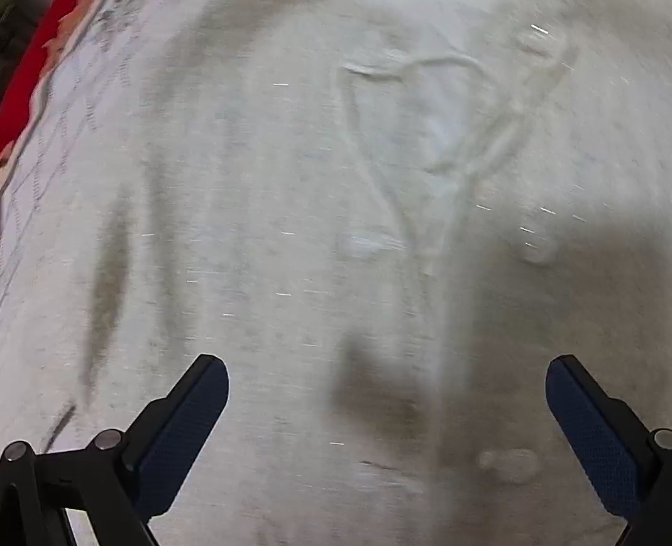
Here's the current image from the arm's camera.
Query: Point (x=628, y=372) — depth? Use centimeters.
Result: approx. 12.8 centimeters
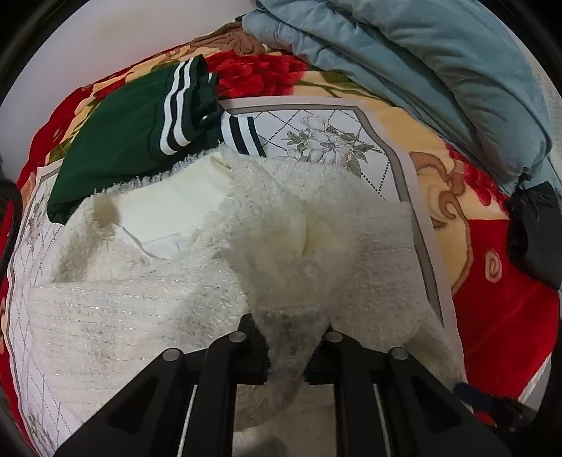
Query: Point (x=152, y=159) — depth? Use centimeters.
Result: approx. 20.4 centimeters
